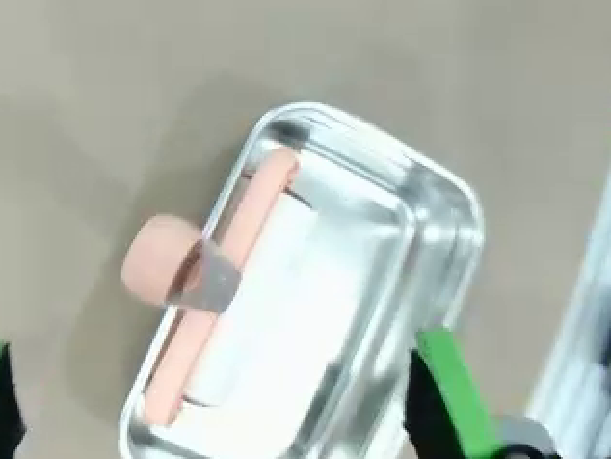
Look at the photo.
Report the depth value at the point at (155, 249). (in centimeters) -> about 18.3 cm
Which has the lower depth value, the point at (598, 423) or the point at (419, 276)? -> the point at (419, 276)
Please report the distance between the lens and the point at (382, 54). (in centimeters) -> about 37.8 cm
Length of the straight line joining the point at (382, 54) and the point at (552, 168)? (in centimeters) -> about 13.3 cm
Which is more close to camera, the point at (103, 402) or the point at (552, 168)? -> the point at (103, 402)
